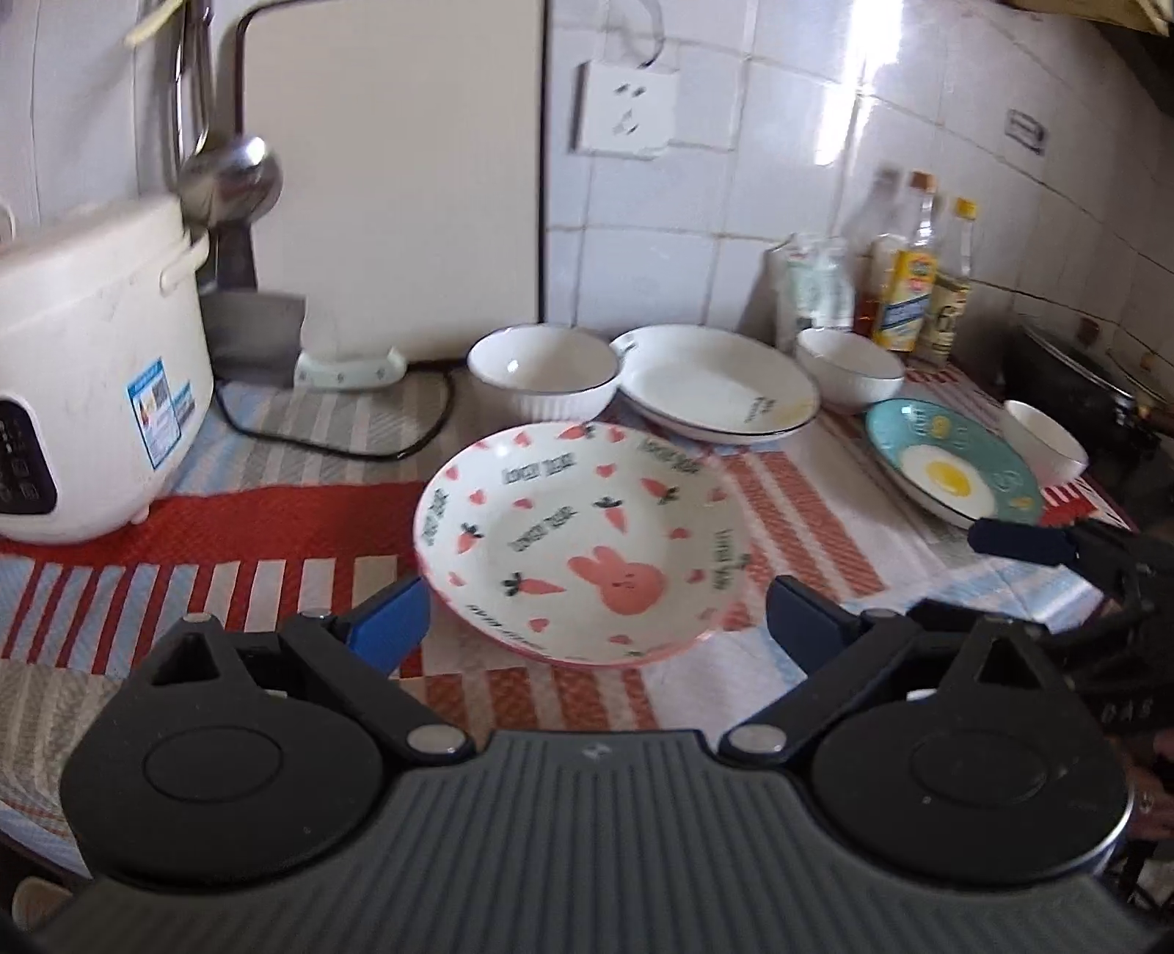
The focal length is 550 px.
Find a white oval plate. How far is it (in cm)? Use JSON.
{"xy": [585, 544], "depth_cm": 33.7}
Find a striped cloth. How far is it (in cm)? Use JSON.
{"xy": [258, 534], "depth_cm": 31.5}
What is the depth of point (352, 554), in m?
0.318
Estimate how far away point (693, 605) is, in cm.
29.4
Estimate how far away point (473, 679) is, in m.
0.261
